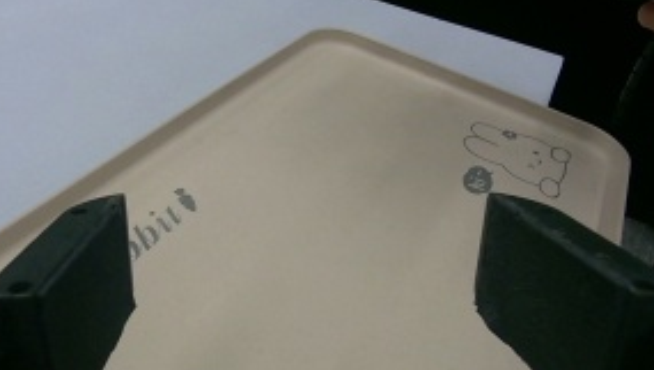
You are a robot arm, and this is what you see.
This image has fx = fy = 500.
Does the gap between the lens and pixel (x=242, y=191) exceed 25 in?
nope
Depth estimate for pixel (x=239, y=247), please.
26.2 cm
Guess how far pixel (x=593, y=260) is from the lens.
6.8 cm
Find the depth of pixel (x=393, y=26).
52.2 cm
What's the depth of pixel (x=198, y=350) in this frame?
21.5 cm
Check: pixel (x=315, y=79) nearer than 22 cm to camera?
nope
